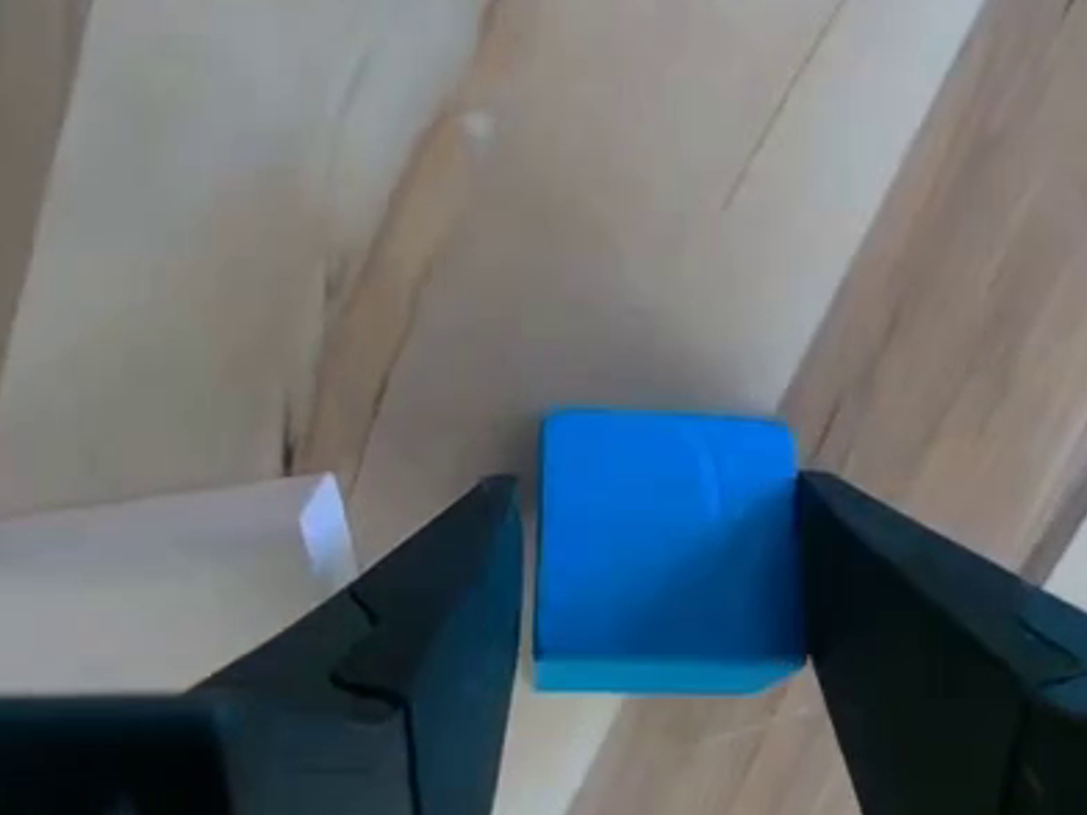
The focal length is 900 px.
the blue block range from camera: 0.099 meters.
width of the blue block: 0.029 meters.
